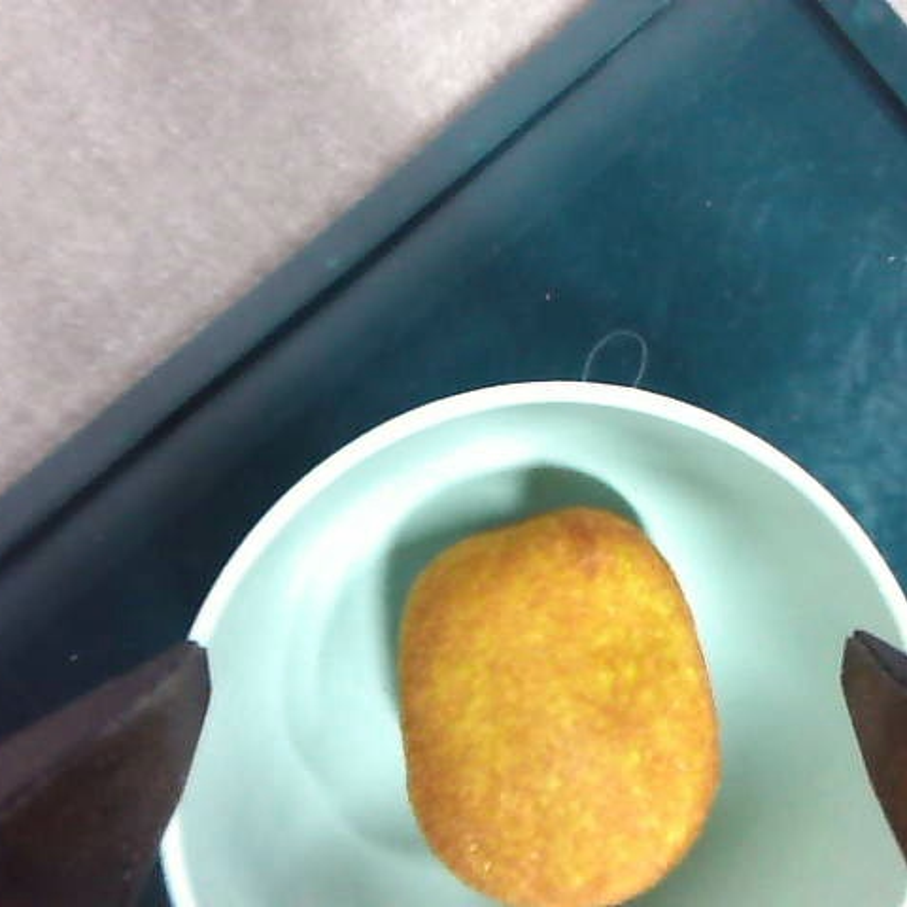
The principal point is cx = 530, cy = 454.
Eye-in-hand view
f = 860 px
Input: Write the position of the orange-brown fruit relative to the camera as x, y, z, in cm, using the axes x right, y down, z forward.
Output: (0.5, 4.1, 14.4)
